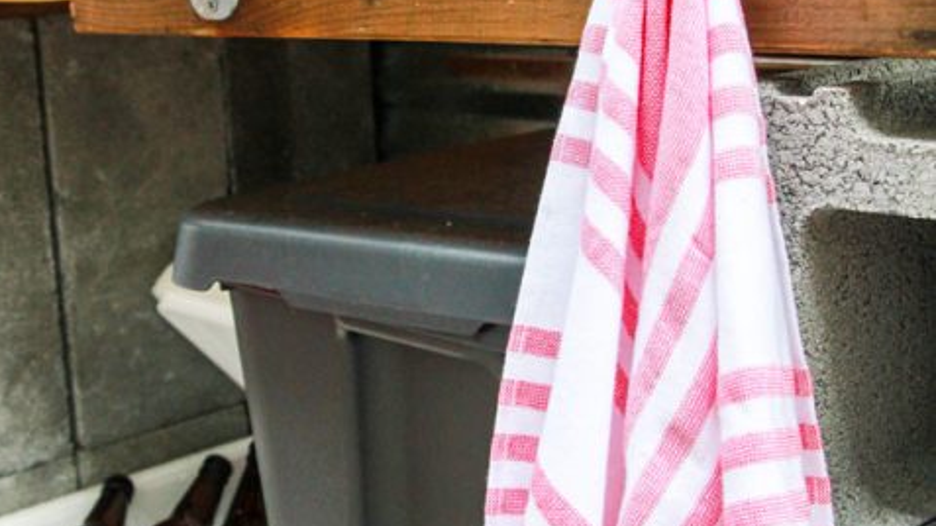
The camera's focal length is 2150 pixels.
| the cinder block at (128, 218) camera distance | 1.90 metres |
